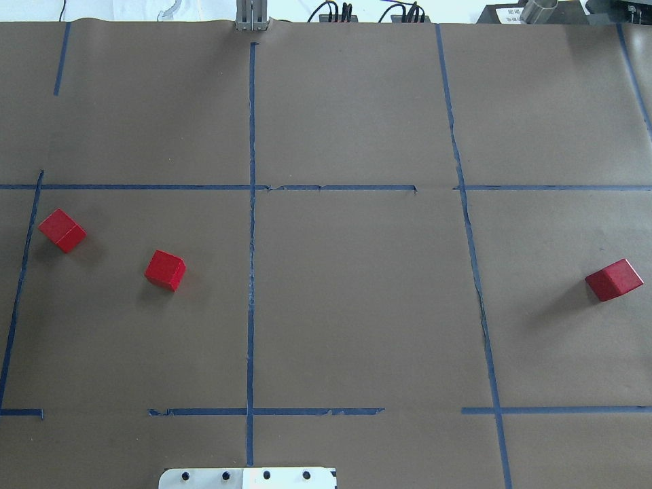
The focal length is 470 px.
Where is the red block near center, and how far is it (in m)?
(165, 269), 0.788 m
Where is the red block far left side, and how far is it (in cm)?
(67, 234), 80.7 cm
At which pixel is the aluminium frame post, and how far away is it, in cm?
(250, 15), 98.9 cm
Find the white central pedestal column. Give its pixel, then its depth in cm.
(190, 477), 71.1 cm
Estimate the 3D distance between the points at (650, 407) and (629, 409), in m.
0.04
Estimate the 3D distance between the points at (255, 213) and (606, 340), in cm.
63.7
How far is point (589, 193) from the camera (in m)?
0.90
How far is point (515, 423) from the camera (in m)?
0.76
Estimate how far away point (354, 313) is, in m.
0.82
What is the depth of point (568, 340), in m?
0.80
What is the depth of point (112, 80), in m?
0.98
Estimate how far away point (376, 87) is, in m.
0.98
